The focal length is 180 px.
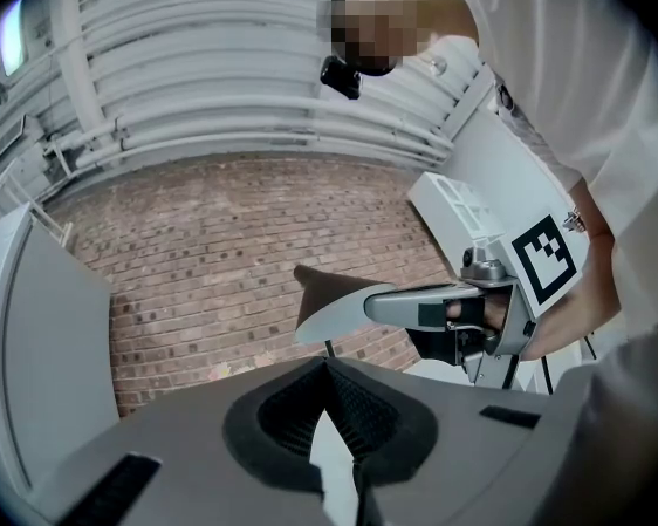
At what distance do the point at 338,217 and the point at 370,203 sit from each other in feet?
1.154

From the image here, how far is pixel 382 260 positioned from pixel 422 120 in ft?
7.055

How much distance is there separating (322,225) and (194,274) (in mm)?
750

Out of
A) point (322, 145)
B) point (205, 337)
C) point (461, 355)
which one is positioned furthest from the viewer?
point (322, 145)

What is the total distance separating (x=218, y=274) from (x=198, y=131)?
41.70 inches

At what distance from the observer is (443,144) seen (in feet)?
5.752

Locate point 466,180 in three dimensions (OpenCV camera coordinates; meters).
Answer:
(1.816, -1.097, 1.904)

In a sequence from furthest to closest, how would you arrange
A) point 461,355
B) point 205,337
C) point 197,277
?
point 197,277
point 205,337
point 461,355

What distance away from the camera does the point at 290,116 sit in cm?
116.2

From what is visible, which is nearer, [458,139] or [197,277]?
[197,277]

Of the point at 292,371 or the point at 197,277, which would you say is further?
the point at 197,277

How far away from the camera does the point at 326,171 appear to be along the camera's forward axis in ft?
4.468

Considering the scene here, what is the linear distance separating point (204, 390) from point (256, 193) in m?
1.177

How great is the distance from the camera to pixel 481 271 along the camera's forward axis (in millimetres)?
134

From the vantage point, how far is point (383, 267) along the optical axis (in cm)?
105.7

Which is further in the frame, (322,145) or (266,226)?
(322,145)

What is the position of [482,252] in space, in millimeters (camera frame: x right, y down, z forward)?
(159, -12, 151)

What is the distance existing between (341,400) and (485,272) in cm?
15.5

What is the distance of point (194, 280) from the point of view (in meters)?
0.700

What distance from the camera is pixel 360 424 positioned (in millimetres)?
66

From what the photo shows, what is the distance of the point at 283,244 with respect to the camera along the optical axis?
92.9 centimetres

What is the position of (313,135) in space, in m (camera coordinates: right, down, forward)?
(-0.124, -1.070, 1.301)

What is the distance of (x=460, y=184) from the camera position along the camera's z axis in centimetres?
147.9
